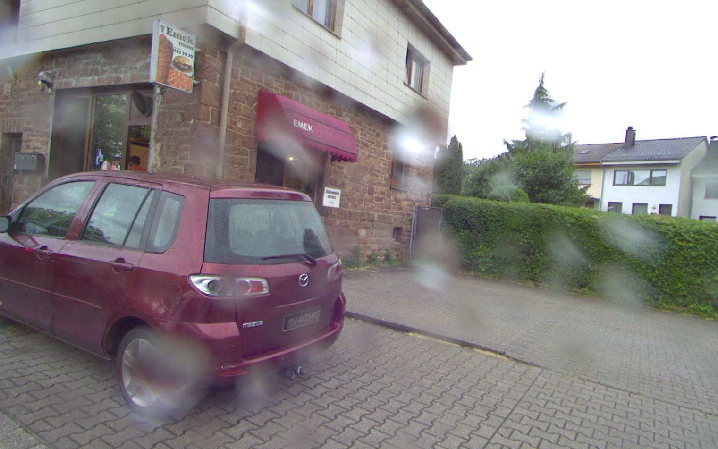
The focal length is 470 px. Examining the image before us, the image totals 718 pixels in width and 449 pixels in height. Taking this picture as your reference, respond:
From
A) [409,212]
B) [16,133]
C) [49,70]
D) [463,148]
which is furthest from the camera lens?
[463,148]

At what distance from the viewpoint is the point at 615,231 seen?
11024mm

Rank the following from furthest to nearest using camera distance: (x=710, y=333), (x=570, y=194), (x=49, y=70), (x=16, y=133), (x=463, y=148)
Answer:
(x=463, y=148), (x=570, y=194), (x=16, y=133), (x=49, y=70), (x=710, y=333)

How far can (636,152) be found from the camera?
38.8m

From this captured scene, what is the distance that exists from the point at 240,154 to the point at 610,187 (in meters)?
38.7

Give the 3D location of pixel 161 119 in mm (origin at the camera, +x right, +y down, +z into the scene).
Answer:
(-3323, -1712, 8114)

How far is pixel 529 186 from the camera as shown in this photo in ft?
58.9

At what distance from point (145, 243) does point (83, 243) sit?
385 millimetres

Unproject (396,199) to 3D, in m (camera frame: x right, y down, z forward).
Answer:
(1.09, -0.68, 13.39)

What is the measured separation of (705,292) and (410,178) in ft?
26.1

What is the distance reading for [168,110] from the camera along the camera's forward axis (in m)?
8.02

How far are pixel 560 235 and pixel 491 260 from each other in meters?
1.91

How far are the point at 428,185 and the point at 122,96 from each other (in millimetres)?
8968

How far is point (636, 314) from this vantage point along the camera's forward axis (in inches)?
363

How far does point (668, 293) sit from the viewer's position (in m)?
10.4

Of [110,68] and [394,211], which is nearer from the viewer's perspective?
[110,68]

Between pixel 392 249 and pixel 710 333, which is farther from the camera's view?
pixel 392 249

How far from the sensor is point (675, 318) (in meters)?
9.24

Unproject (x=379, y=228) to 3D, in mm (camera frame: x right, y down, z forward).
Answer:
(581, 98, 12544)

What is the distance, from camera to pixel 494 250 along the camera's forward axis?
493 inches

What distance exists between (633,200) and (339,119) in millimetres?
35327

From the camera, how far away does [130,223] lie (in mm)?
3735

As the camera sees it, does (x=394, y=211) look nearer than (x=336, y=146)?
No
